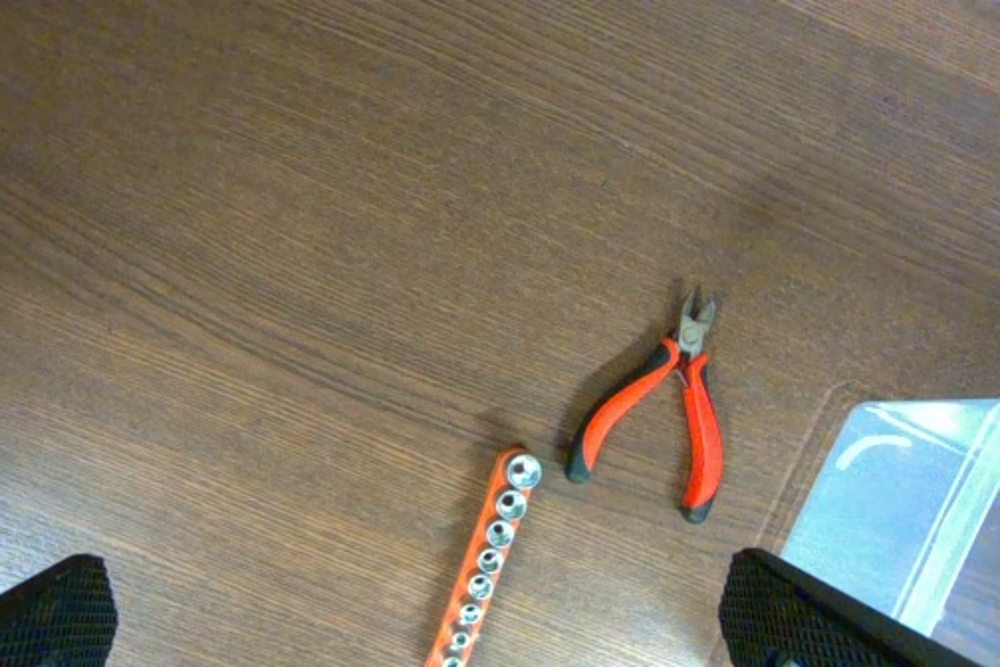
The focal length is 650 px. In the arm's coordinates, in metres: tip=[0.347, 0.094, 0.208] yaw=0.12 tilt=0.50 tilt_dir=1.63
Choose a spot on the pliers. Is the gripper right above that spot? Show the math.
Pliers: at (679, 354)
Going straight down, the gripper lands at: (404, 448)
Error right in the picture ≈ 0.133 m
Error up in the picture ≈ 0.047 m
Picture right, in the arm's axes = (cos(yaw), sin(yaw)) = (cos(0.12), sin(0.12)) = (0.993, 0.120)
Picture up, in the arm's axes = (-sin(yaw), cos(yaw)) = (-0.120, 0.993)
Move = error right × picture right + error up × picture up = 0.133 × (0.993, 0.120) + 0.047 × (-0.120, 0.993) = (0.126, 0.063) m
New position = tip + move = (0.347, 0.094) + (0.126, 0.063) = (0.473, 0.157) m
Distance to move = √(0.126² + 0.063²) = 0.141 m
Lined up (within 0.02 m)? 0.141 ≥ 0.02, so no
